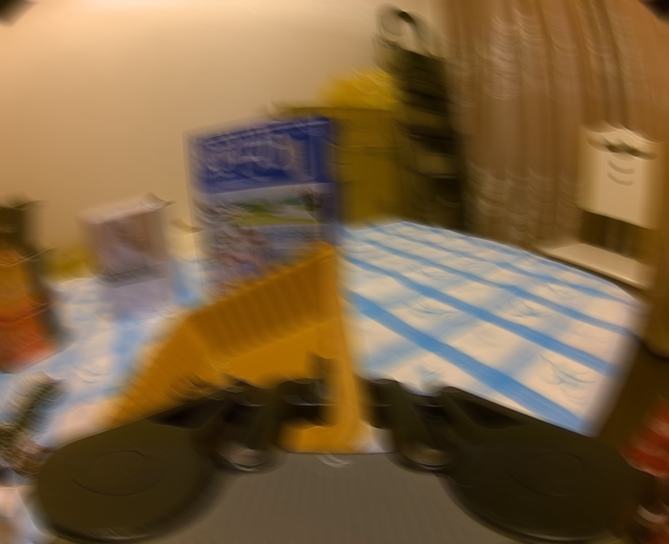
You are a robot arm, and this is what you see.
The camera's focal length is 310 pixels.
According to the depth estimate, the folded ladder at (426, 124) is one thousand four hundred fifty-one millimetres from the camera.
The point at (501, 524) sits thirty-four millimetres from the camera.
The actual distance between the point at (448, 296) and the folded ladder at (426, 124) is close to one thousand three hundred fifty-nine millimetres.
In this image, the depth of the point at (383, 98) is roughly one thousand one hundred fifty-two millimetres.
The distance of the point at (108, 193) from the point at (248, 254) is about nine hundred ninety-six millimetres.
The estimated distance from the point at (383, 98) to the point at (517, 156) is seven hundred eighty millimetres.
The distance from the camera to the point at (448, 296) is four hundred seventy-two millimetres.
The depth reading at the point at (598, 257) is eight hundred nine millimetres.
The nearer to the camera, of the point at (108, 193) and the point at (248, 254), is the point at (248, 254).
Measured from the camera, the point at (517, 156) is one thousand three hundred twenty-three millimetres away.
